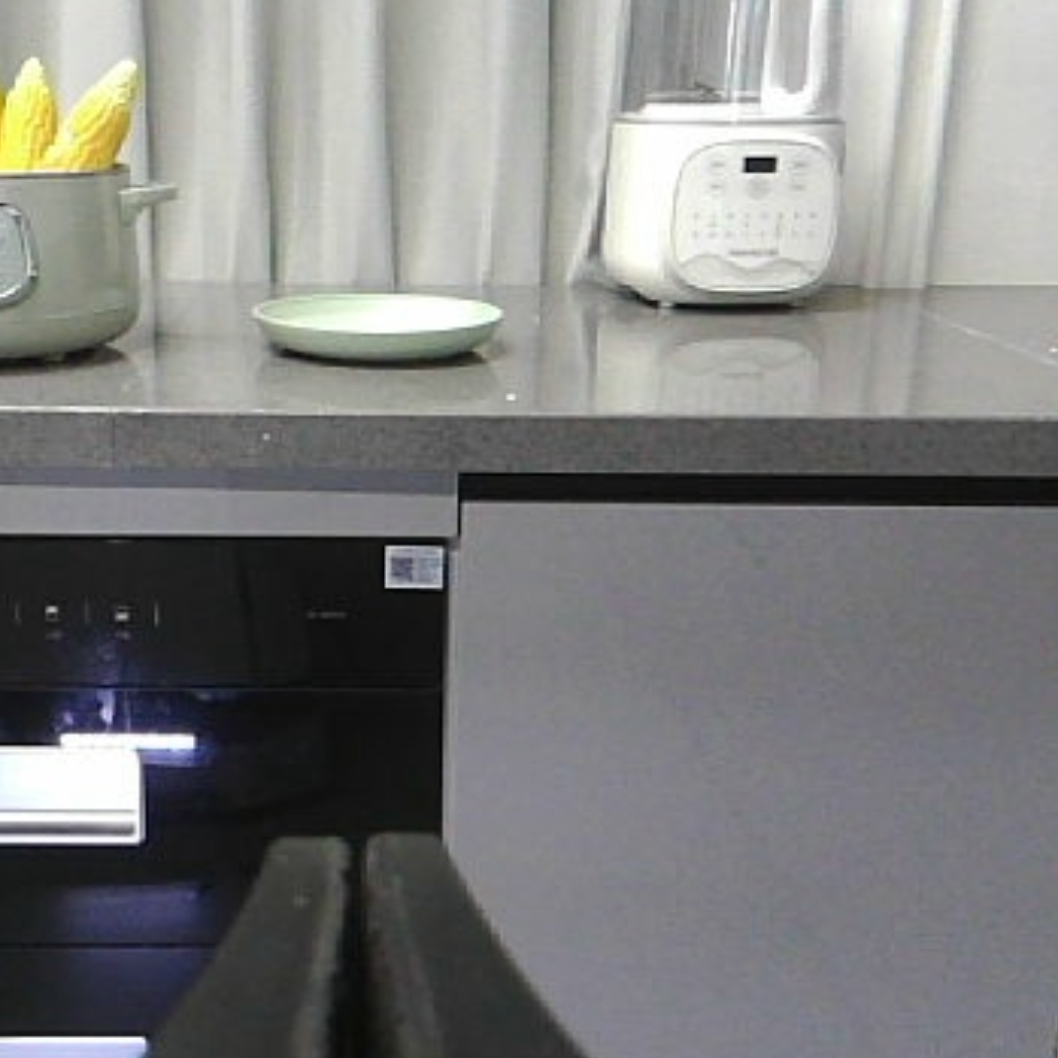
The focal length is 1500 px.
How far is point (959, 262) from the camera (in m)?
1.563
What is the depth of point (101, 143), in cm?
110.8
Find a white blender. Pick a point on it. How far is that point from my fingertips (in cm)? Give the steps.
Where the fingertips would meet: pixel (365, 948), depth: about 12.0 cm
White blender: pixel (729, 134), depth: about 132.7 cm
Ahead = object depth - fingertip depth = 132.7 - 12.0 = 120.7 cm
Right of the fingertips: about 32.0 cm
Down from the fingertips: about -41.6 cm
Straight-line distance = sqrt(ahead^2 + right^2 + down^2) = sqrt(120.7^2 + 32.0^2 + (-41.6)^2) = 131.6 cm
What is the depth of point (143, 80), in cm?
150.3
